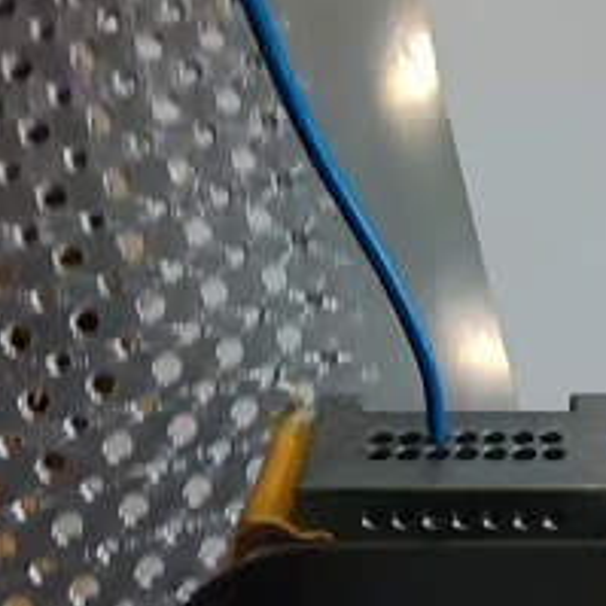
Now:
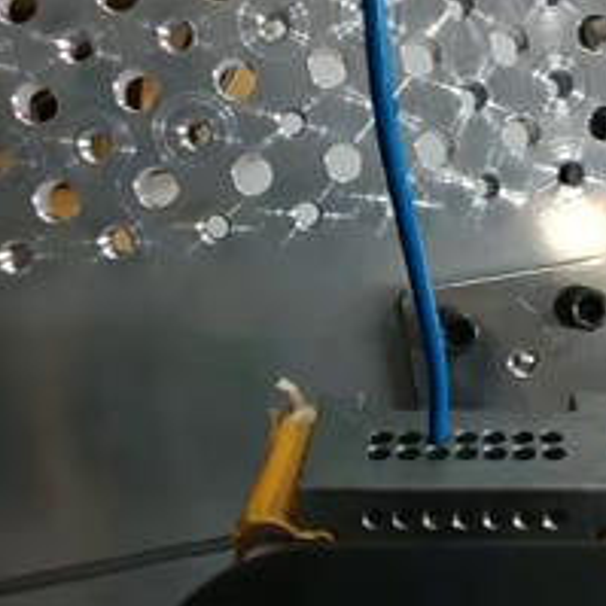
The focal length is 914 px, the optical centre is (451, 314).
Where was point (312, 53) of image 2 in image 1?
[137, 560]
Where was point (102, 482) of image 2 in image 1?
out of view
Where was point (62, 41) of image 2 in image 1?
out of view
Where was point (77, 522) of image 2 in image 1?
out of view
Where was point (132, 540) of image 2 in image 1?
out of view
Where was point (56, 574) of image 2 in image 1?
out of view
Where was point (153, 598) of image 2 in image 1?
out of view
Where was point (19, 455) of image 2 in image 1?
out of view
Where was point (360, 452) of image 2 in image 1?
on the gripper
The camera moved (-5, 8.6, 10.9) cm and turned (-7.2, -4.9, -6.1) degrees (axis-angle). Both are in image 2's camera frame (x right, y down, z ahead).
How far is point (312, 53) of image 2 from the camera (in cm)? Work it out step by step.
In image 1: (137, 560)
Lens distortion: small
With the camera's turn undone = (137, 560) rotated by (7.2, 4.9, 6.1) degrees = (211, 407)
Parallax in y = 407 - 53 = 354 px
Pixels from centre = 407 - 314 = 93 px
Depth = (focal length * move down - pixels from centre * move ahead) / parallax = (914 * 8.6 - 93 * 10.9) / 354 = (7860.4 - 1013.7) / 354 = 6846.7 / 354 = 19.3 cm
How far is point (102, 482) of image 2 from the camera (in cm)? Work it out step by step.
In image 1: out of view, so can't triangulate
Depth by eye: about 19.9 cm
